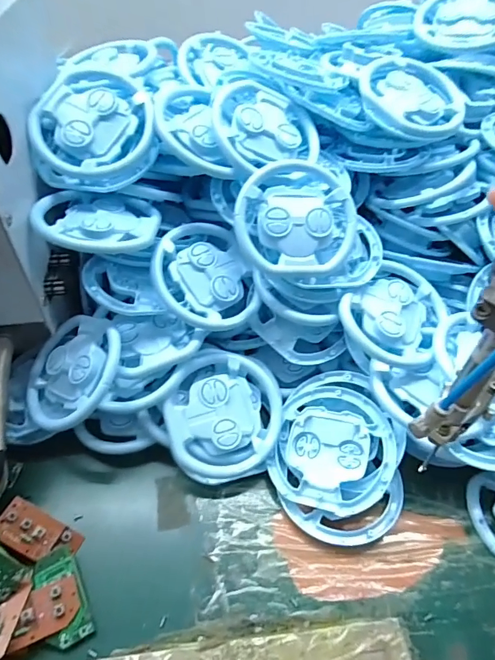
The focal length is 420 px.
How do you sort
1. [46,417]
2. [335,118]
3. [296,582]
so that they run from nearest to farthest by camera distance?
[296,582], [46,417], [335,118]

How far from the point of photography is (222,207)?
38.2 cm

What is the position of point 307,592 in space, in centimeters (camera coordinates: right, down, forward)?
(4.4, 19.2, 30.6)

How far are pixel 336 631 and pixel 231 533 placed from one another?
99 millimetres

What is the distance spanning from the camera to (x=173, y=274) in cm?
36.8

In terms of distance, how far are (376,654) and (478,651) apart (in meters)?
0.083

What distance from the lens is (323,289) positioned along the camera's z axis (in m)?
0.365

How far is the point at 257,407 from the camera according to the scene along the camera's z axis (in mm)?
376

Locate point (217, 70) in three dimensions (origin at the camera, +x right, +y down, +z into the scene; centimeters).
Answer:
(-3.0, -26.4, 42.4)

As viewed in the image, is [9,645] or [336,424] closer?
[9,645]

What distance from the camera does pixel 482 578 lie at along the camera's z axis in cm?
31.8

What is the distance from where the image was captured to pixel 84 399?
33.0 centimetres

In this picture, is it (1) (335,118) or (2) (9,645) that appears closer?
(2) (9,645)

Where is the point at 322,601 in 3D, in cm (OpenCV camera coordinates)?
(5.4, 19.7, 30.2)

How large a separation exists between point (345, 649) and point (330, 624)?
0.015 metres

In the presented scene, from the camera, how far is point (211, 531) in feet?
1.085

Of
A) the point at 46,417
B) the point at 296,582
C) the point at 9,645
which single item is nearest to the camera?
the point at 9,645

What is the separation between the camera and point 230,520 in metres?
0.336

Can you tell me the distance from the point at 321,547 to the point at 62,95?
0.435m

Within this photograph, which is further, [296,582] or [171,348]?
[171,348]

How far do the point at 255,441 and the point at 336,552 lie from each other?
0.347 feet

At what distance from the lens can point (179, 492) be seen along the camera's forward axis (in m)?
0.350

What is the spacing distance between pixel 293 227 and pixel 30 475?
31.0 centimetres
